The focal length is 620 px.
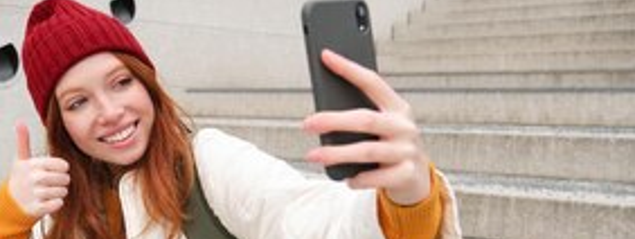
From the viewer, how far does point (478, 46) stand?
472 centimetres

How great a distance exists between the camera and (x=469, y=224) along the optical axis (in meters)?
2.28

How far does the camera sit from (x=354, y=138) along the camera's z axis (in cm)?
70

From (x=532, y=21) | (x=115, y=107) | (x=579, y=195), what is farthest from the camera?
(x=532, y=21)

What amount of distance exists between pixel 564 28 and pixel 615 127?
6.69 feet

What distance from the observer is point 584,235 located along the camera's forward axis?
2.13 metres

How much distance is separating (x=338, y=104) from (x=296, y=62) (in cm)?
420

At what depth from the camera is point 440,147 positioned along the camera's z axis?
9.10 feet

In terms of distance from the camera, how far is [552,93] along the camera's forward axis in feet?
9.83

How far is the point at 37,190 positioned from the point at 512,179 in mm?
2029

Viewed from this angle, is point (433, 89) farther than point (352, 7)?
Yes

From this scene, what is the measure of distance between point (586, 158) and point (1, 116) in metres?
2.45

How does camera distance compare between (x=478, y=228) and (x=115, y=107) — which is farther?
(x=478, y=228)

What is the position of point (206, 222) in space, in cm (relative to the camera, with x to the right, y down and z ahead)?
(-19, 17, 102)

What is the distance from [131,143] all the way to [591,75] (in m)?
3.04

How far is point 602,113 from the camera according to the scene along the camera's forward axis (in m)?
2.91

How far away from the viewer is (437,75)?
404 centimetres

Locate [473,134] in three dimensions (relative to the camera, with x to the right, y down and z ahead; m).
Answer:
(0.62, 0.06, 2.73)

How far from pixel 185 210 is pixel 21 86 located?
2107mm

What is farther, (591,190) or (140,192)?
(591,190)

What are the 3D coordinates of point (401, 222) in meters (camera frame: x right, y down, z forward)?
(0.09, 0.12, 0.77)

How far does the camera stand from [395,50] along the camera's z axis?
5083 mm

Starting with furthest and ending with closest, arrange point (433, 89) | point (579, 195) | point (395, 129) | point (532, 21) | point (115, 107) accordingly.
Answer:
1. point (532, 21)
2. point (433, 89)
3. point (579, 195)
4. point (115, 107)
5. point (395, 129)
